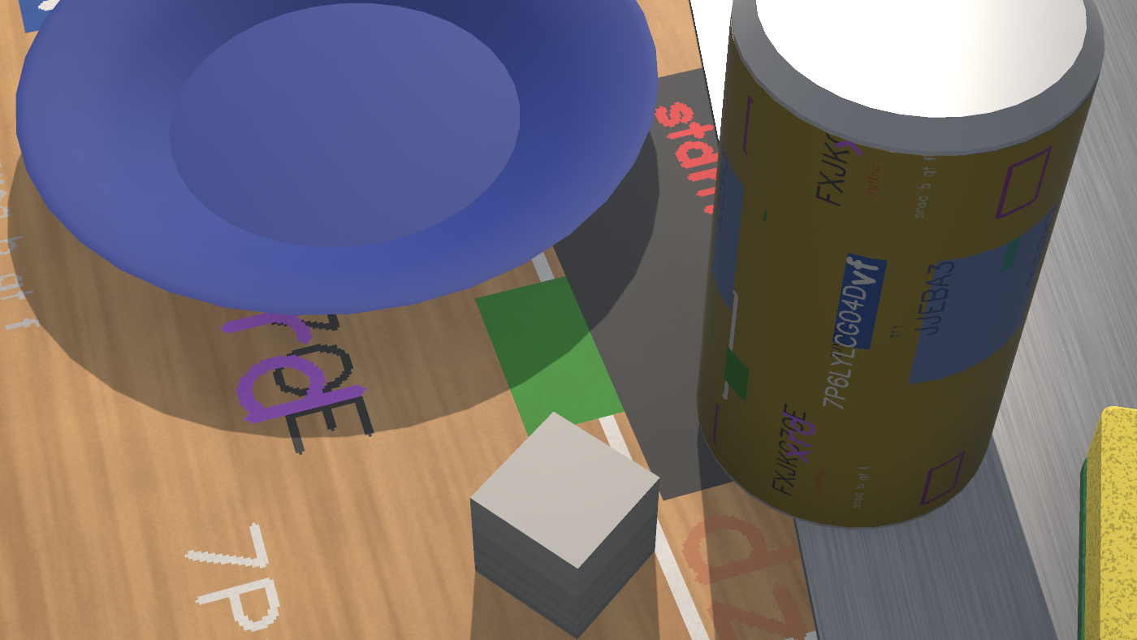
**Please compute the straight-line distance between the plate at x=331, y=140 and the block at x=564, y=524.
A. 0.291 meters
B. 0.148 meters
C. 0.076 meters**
B.

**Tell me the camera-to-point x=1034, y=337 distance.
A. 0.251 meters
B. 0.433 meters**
B.

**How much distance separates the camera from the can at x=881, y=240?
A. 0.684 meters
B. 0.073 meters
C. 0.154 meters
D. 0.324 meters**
D.

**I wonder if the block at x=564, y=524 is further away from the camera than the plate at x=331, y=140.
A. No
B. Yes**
A.

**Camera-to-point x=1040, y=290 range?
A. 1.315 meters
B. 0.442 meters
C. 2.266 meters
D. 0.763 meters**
B.

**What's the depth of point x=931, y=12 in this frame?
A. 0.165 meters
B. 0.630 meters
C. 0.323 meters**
C.

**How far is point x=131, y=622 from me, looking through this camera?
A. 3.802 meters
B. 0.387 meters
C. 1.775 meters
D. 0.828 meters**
B.

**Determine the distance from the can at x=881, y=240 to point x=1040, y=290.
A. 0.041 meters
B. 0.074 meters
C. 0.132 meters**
C.

